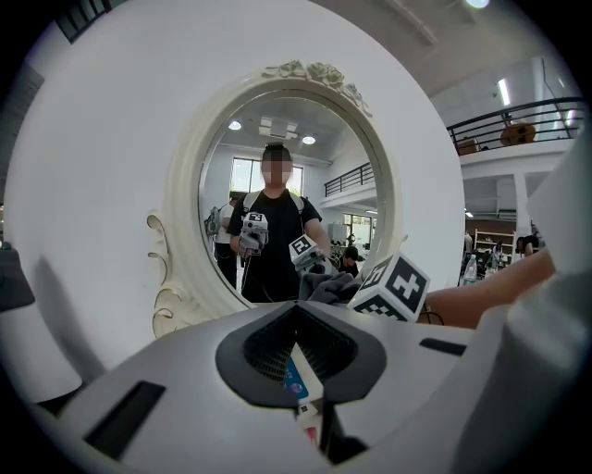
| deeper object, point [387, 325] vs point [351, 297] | Point [351, 297] |
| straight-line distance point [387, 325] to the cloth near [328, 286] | 22.3 centimetres |
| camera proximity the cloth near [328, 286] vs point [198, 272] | Point [198, 272] |
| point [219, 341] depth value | 5.3 centimetres |
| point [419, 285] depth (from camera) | 13.3 centimetres |
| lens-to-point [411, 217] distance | 35.9 centimetres |
